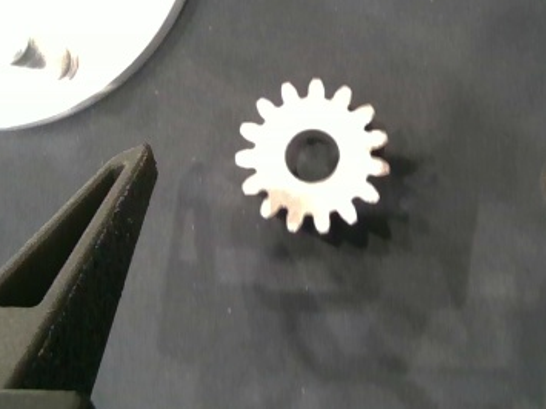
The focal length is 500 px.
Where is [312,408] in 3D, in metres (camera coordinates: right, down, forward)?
(0.013, 0.066, 0.164)

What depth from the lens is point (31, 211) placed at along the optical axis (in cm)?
17.2

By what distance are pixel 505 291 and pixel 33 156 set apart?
162mm

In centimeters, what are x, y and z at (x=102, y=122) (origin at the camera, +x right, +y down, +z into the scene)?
(-5.7, -2.8, 16.9)

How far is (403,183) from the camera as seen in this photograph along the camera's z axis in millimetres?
161

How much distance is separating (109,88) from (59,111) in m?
0.02

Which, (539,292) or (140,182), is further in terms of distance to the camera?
(539,292)

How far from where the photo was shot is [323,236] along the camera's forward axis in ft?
0.54

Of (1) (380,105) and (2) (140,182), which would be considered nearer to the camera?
(2) (140,182)

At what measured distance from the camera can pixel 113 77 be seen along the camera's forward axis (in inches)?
6.38

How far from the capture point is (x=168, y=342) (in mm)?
168

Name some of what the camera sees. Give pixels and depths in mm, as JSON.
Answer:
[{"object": "smaller gear", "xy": [311, 157], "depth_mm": 155}]

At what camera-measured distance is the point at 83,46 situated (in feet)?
0.53

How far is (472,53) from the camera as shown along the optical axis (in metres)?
0.16

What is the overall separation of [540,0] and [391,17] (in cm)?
5.0

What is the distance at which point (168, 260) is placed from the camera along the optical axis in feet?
0.55
